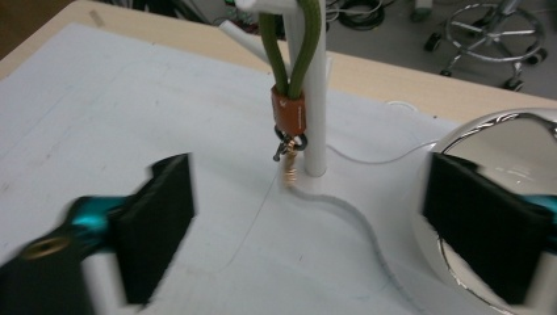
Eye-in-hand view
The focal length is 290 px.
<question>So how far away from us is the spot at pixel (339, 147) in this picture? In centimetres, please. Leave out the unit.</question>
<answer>29.3</answer>
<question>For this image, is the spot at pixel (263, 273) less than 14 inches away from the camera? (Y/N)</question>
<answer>Y</answer>
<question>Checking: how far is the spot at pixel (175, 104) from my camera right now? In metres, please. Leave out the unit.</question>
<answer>0.361</answer>
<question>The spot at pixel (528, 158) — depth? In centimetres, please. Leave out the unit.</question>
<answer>19.8</answer>
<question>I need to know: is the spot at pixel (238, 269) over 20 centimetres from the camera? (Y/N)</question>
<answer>Y</answer>
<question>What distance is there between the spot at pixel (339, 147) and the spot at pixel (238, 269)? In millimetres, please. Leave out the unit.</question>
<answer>152</answer>
